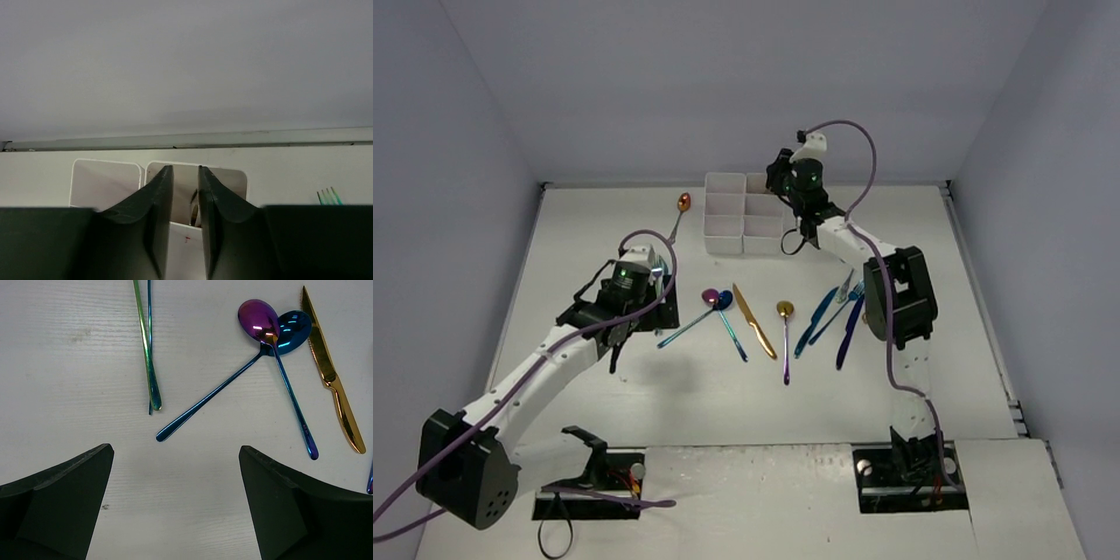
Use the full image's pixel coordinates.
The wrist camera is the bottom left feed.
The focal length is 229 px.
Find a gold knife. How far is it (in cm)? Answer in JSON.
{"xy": [333, 380], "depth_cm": 27.2}
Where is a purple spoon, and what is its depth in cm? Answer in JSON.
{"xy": [259, 316], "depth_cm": 23.7}
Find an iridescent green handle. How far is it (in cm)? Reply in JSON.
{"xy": [147, 355], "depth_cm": 23.9}
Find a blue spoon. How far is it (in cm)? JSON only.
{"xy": [293, 326], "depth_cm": 23.6}
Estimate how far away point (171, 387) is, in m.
0.251
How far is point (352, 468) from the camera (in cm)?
29.6
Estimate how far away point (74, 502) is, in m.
0.100
